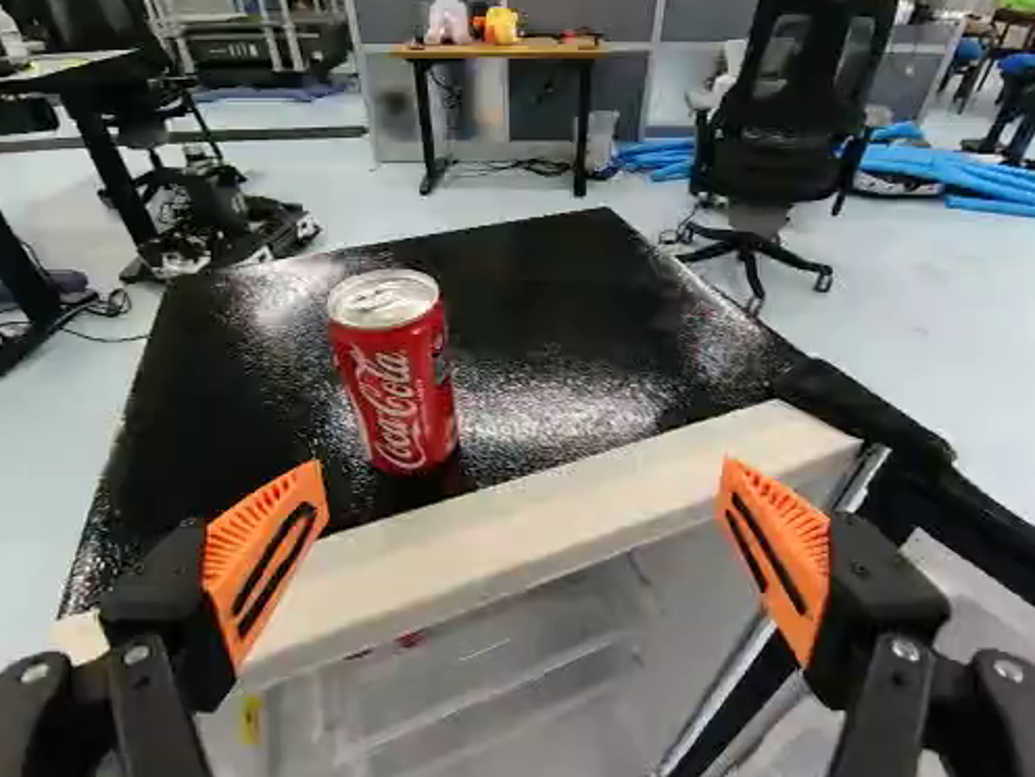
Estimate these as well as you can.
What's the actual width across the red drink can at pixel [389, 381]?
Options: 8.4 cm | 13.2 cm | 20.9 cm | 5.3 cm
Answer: 5.3 cm
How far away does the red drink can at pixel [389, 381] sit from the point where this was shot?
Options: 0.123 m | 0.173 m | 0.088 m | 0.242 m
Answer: 0.242 m
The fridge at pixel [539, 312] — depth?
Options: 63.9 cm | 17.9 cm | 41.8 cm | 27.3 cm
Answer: 41.8 cm
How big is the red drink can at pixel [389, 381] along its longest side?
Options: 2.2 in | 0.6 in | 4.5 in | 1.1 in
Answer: 4.5 in
